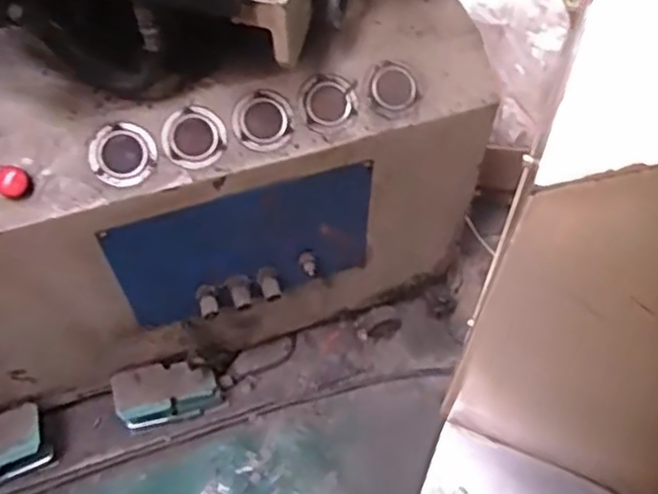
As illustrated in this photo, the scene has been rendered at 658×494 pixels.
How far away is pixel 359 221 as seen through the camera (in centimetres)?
122.7

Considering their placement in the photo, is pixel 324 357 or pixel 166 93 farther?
pixel 324 357

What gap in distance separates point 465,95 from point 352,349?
28.73 inches

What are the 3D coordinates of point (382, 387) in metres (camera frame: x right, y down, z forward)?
(0.127, 0.315, 1.587)

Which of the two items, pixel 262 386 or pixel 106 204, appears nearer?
pixel 106 204

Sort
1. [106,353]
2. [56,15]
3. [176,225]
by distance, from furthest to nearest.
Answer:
[106,353]
[176,225]
[56,15]

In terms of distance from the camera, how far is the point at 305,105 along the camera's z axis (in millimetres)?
1002

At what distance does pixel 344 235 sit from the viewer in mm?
1252

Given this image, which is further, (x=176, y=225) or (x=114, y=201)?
(x=176, y=225)

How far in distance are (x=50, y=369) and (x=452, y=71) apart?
904mm

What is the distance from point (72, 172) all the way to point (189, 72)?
217 millimetres

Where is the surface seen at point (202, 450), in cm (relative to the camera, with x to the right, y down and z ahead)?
(-25.9, 41.9, 148.5)

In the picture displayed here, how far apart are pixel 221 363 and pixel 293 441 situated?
0.23m

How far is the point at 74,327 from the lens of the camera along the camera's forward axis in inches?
47.78

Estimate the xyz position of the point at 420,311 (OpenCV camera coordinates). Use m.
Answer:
(0.218, 0.147, 1.612)

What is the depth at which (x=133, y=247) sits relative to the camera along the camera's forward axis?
107.3 cm

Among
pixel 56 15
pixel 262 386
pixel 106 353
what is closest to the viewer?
pixel 56 15

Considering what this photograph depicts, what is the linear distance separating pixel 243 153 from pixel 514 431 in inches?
20.71

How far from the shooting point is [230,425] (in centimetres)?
149.9

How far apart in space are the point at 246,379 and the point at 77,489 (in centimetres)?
39.5

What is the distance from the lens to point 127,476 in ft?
4.85

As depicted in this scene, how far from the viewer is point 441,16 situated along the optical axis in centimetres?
107.2

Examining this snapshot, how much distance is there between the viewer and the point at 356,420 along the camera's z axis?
1.55 m
